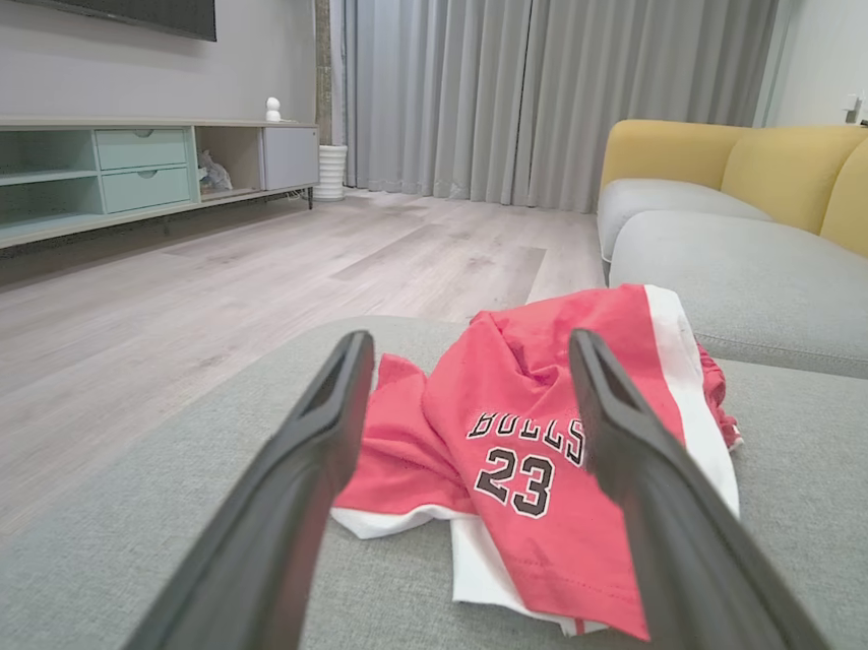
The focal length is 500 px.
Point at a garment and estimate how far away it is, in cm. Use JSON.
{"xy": [474, 435], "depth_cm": 25.6}
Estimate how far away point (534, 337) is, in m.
0.311
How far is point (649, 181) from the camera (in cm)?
248.2
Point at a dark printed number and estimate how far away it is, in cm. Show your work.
Position in the image: (537, 465)
Edge pixels: (526, 514), (541, 457)
Span in the image = sqrt((541 - 526)^2 + (514 - 457)^2) = 59 px
Real span ≈ 2.8 cm
Distance = focal length * real span / span in the image = 500 * 2.8 / 59 = 23.7 cm
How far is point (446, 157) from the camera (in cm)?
379.9
